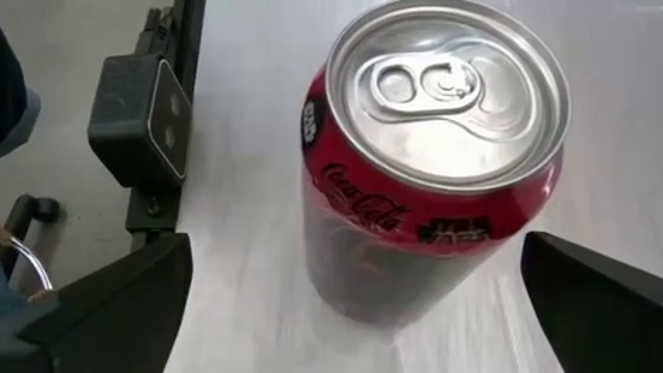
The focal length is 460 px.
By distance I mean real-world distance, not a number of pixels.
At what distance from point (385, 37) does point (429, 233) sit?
0.05m

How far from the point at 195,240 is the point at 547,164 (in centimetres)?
15.9

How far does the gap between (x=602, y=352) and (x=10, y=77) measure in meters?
0.68

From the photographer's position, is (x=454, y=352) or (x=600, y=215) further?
(x=600, y=215)

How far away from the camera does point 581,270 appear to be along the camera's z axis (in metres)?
0.09

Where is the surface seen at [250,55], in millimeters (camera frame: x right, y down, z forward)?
(-46, -75, 261)

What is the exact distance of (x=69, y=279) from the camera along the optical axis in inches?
37.01

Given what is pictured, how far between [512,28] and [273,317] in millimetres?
145

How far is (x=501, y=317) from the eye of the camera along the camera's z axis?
0.655 ft

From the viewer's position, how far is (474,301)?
202mm

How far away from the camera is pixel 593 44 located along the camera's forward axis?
275mm

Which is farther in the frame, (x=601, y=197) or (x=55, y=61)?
(x=55, y=61)

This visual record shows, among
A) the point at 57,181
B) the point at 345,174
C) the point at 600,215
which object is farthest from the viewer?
the point at 57,181

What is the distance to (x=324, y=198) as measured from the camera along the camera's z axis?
0.10 m

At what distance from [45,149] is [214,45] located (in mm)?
1024

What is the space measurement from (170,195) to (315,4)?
15.1cm

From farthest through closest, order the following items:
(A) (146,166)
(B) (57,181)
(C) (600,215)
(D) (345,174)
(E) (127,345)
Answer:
1. (B) (57,181)
2. (C) (600,215)
3. (A) (146,166)
4. (D) (345,174)
5. (E) (127,345)

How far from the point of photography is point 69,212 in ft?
3.31

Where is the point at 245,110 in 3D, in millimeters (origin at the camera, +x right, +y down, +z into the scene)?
(-46, -40, 244)

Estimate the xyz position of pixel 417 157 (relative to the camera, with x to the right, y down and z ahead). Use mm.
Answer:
(17, -6, 93)

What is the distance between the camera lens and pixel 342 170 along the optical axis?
0.316 ft

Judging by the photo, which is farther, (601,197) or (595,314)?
(601,197)

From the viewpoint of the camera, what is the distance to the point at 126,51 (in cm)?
122.4
